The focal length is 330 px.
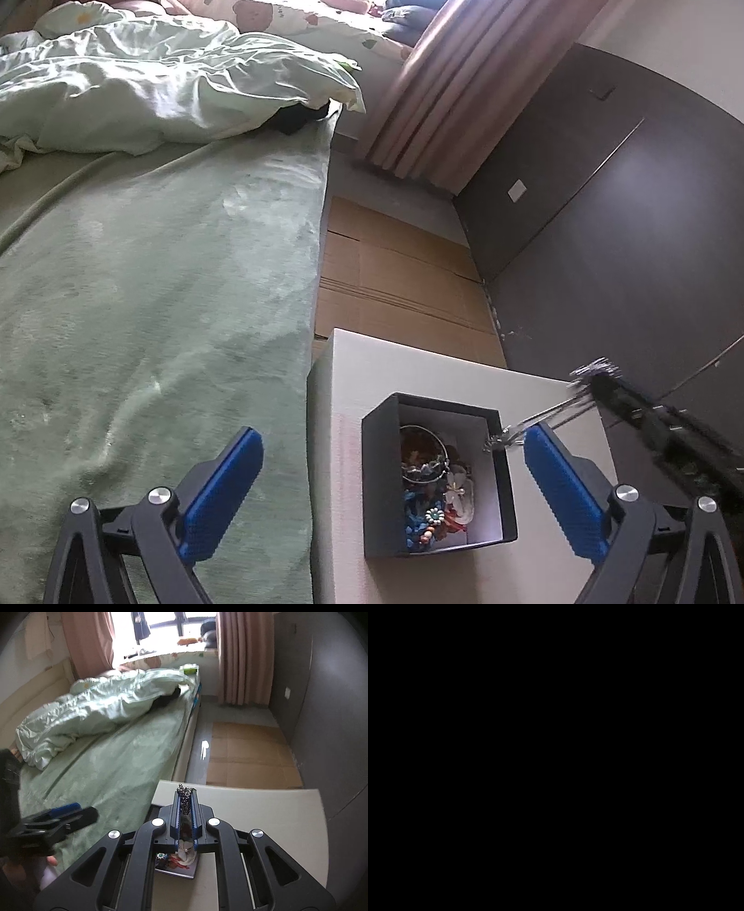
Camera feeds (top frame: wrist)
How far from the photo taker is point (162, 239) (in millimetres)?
289

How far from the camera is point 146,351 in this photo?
0.715 ft

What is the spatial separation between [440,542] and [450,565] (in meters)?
0.029

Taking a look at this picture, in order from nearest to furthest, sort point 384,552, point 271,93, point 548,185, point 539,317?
point 384,552 < point 271,93 < point 539,317 < point 548,185

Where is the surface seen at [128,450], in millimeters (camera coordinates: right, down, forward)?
(-172, 96, 166)

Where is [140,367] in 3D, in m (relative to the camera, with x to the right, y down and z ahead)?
(-0.182, 0.046, 0.208)

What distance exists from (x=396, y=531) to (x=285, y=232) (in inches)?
13.11

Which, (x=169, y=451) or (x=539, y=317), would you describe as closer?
(x=169, y=451)

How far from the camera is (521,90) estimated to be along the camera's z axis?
1.227 meters

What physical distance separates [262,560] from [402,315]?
90.6 cm

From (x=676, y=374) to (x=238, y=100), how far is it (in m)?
1.068

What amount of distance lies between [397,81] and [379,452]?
1.479m

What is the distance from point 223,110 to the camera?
417mm

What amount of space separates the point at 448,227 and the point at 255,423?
1491mm

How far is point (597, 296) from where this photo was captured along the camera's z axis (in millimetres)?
826

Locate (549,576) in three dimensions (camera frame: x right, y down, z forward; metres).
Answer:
(0.185, 0.288, 0.219)

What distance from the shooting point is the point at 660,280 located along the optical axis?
627 mm

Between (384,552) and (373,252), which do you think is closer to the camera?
(384,552)

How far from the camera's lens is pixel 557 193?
3.494 ft

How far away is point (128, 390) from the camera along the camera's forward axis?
0.192 metres

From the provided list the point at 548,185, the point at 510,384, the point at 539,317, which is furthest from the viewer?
the point at 548,185

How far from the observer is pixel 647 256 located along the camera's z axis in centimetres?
67.6
